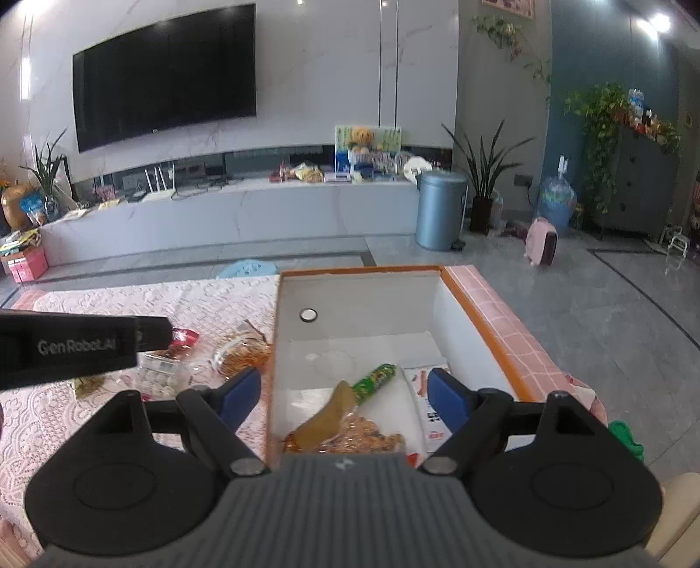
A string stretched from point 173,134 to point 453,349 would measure 1.92 meters.
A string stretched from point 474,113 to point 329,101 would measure 0.91 meters.
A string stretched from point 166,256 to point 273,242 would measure 0.62 meters.
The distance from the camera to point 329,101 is 1.61 meters.
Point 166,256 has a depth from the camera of 1.64 meters.
